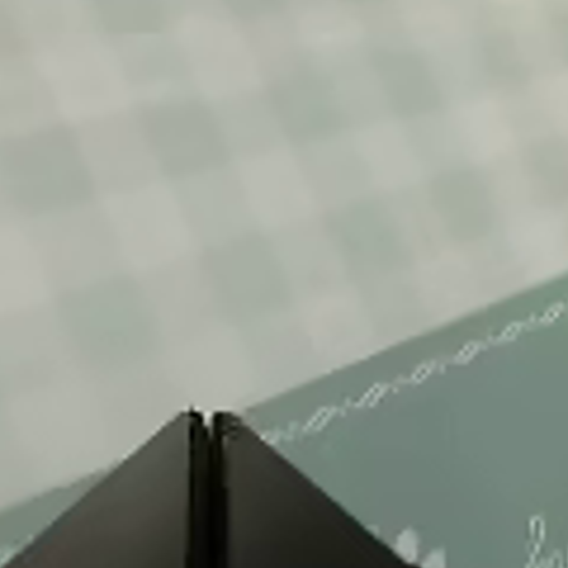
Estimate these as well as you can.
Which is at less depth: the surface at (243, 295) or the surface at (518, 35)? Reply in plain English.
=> The closer one is the surface at (243, 295).
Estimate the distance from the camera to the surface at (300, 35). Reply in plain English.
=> Depth: 0.596m.
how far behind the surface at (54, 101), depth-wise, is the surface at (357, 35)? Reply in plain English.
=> Something like 0.107m.
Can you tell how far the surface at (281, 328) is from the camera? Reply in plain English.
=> Estimated at 0.540m.
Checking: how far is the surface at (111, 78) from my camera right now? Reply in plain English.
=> Close to 0.528m.
